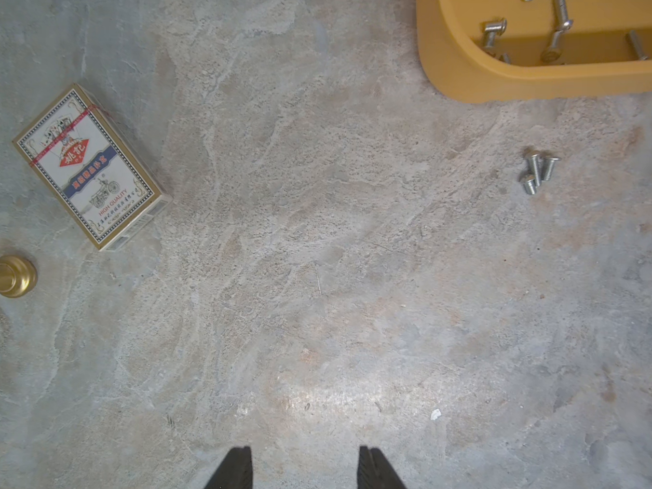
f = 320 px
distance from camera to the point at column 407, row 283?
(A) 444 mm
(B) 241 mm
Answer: (B)
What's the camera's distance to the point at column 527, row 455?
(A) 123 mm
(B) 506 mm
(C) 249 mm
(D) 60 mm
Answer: (C)
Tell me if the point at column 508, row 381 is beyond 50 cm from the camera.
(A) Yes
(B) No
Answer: (B)
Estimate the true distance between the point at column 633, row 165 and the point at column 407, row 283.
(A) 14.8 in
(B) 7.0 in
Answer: (B)
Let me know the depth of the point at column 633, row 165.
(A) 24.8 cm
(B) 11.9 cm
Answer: (A)
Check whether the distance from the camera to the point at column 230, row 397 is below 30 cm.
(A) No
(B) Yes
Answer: (B)
